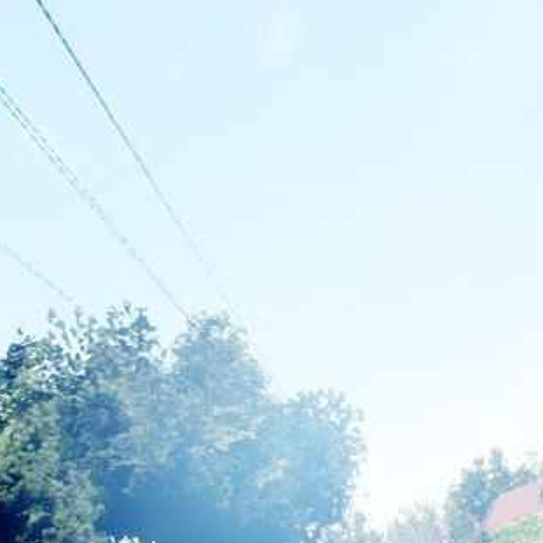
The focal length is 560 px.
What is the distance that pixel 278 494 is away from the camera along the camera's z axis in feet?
82.9

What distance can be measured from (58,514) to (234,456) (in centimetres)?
830

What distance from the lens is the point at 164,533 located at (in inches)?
1098

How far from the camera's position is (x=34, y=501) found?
26.6 metres

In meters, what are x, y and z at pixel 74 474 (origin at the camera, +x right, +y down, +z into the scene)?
(-8.70, 9.40, 25.78)

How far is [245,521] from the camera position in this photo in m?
23.5

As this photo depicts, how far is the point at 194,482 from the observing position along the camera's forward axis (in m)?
22.6

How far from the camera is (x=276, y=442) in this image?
2733 cm

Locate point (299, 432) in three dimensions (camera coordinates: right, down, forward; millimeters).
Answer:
(1594, 9029, 29799)

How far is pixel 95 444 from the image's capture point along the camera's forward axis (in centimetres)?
2785

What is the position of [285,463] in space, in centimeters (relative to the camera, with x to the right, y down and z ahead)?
(72, 960, 2645)

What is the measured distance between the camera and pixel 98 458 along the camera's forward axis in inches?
1094

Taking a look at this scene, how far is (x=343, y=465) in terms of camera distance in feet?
113
